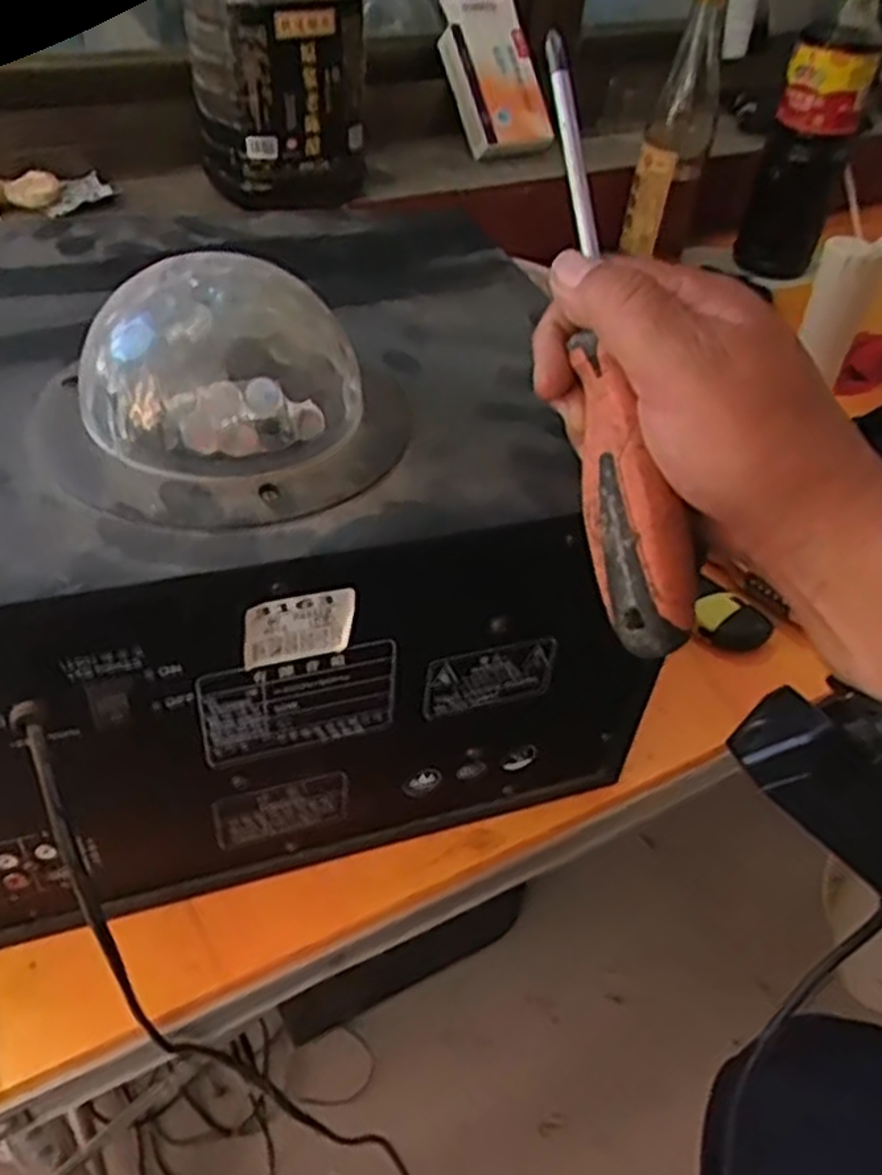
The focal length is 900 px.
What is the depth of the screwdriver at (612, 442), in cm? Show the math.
Opposite edges: (545, 43), (667, 656)
Real span across the view: about 20.5 cm
Span in the image = sqrt((667 - 545)^2 + (656 - 43)^2) = 625 px
Depth = focal length * real span / span in the image = 900 * 20.5 / 625 = 29.5 cm
